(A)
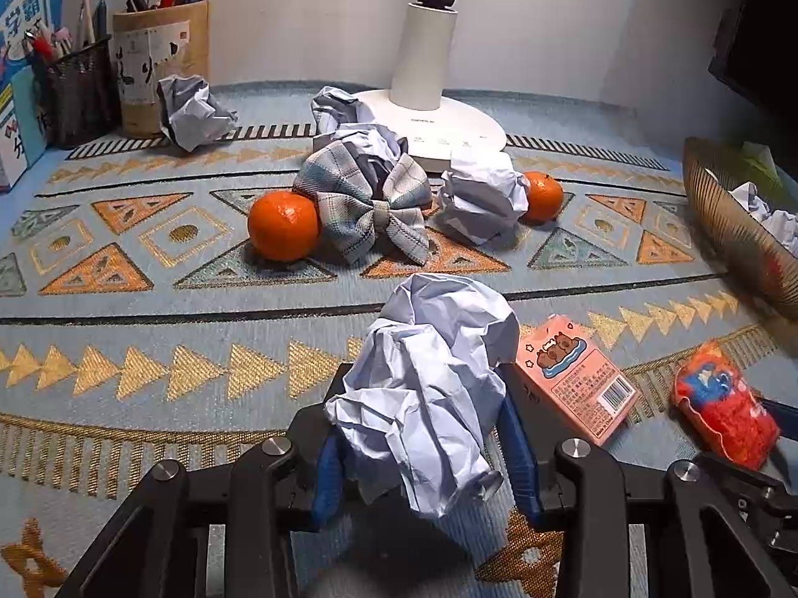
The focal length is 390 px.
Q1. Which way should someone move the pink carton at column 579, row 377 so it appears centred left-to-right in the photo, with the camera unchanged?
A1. left

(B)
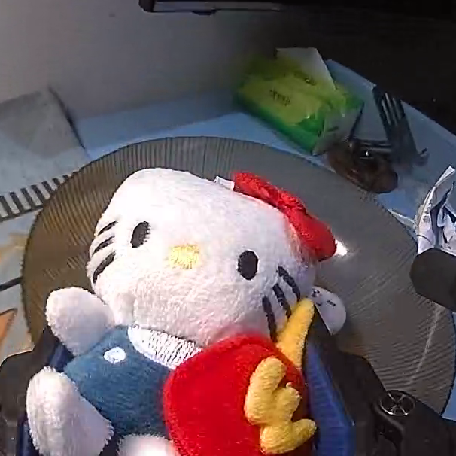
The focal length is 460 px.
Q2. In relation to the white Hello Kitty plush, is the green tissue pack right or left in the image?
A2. right

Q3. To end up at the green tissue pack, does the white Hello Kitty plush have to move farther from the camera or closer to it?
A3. farther

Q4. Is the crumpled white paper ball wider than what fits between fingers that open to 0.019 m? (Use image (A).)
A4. yes

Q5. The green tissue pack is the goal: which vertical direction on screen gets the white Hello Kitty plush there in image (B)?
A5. up

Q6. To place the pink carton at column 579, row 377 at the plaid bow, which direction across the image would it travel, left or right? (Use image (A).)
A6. left

